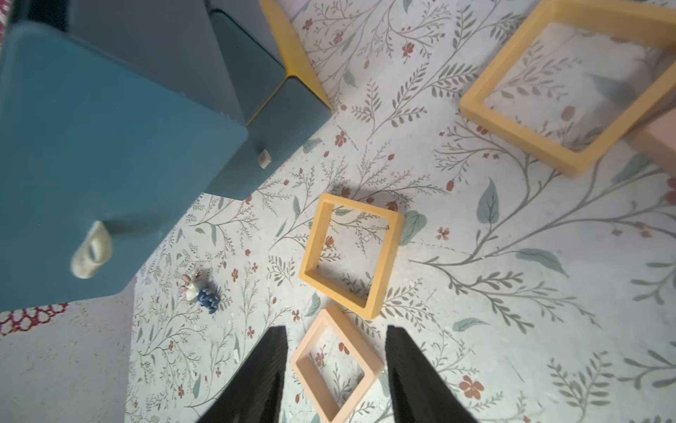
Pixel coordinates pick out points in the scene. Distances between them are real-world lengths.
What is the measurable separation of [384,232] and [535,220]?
114 millimetres

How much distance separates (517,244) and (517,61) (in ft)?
0.444

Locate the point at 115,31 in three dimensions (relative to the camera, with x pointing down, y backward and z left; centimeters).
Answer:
(-5.5, -7.9, 7.4)

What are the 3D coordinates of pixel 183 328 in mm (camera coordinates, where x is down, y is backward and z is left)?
(197, -410, 263)

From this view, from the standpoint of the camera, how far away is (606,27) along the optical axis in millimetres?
158

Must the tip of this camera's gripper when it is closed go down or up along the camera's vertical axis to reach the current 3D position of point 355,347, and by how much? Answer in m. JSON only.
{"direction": "down", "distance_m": 0.066}

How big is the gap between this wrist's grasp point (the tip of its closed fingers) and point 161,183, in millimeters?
113

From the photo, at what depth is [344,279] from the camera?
0.811 feet

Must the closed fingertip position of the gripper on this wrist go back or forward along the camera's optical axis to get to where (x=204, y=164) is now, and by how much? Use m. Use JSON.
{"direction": "forward", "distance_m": 0.026}

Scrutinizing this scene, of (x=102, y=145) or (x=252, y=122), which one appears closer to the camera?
(x=102, y=145)

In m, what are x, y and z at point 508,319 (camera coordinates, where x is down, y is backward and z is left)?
(0.074, -0.166, -0.122)

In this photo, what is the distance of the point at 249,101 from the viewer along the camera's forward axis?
0.754 feet

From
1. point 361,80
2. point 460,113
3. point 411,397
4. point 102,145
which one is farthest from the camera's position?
point 361,80

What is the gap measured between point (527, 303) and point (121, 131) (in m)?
0.243

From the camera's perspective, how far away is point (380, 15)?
0.273 metres

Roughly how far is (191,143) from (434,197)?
0.183 meters

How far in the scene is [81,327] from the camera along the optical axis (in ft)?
1.779

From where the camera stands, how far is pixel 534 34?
179 millimetres

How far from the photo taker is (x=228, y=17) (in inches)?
6.74

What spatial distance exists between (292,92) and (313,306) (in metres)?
0.213

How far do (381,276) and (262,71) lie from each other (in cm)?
19.9

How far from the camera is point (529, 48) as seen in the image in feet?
0.608

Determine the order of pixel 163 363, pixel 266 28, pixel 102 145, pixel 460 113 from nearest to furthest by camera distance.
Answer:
pixel 102 145
pixel 460 113
pixel 266 28
pixel 163 363

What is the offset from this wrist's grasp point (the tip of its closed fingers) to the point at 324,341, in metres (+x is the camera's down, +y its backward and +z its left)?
(0.082, -0.156, 0.012)

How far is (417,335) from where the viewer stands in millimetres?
200

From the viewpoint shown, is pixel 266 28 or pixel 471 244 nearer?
pixel 471 244

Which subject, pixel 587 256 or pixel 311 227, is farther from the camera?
pixel 311 227
